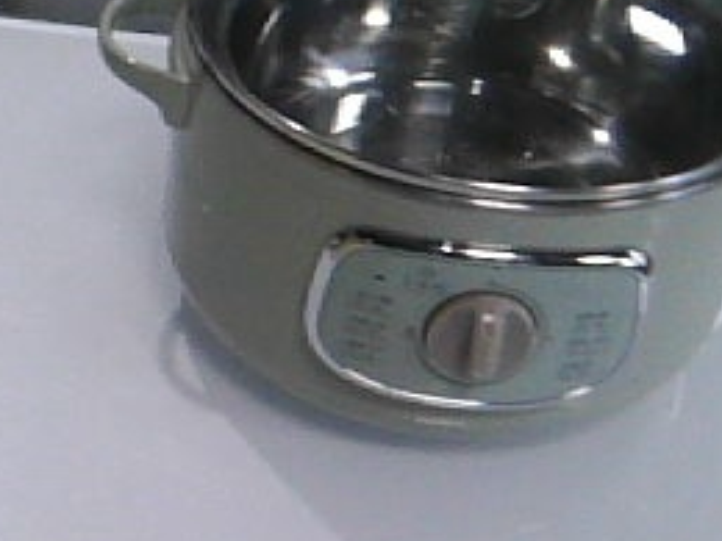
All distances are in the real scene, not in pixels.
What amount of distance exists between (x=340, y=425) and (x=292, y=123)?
0.145 meters

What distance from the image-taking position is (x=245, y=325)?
0.541 meters

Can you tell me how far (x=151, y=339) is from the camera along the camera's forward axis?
1.959 ft

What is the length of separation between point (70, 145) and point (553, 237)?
12.07 inches

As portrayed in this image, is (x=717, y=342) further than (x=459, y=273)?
Yes

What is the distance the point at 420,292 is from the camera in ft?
1.604

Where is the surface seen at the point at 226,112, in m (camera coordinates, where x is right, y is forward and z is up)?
(-0.049, 0.503, 0.058)

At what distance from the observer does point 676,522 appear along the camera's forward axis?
56.2 cm

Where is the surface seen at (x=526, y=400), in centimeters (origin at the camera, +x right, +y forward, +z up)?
(6.0, 52.0, -4.9)

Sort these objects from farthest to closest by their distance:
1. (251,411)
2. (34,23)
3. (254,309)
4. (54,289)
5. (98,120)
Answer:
(34,23)
(98,120)
(54,289)
(251,411)
(254,309)

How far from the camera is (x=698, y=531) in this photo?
56.0 cm

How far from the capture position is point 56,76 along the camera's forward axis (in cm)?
73.8

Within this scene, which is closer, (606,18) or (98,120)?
(606,18)

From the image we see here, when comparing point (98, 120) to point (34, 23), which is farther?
point (34, 23)

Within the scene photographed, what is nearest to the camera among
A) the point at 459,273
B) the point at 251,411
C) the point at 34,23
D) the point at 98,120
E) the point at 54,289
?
the point at 459,273

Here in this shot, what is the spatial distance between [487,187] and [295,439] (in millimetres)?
152

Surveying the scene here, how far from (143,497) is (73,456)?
35mm

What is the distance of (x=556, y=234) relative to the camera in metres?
0.481

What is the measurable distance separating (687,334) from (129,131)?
305mm

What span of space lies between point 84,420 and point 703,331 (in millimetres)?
250

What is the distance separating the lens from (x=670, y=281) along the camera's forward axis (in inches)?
20.41

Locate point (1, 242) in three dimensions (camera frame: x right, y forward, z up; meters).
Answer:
(-0.169, 0.632, 0.014)

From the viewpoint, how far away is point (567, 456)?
0.581m
